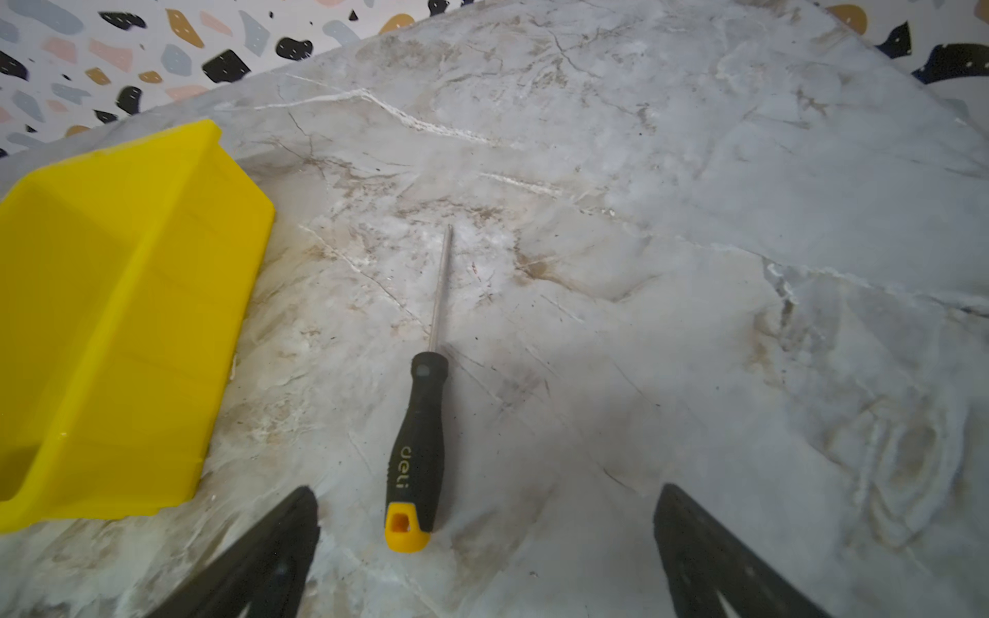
pixel of the yellow bin ... [160, 299]
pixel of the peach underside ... Peach underside not found
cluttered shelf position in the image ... Not in view
finger-to-screwdriver gap (cm) ... 8.0
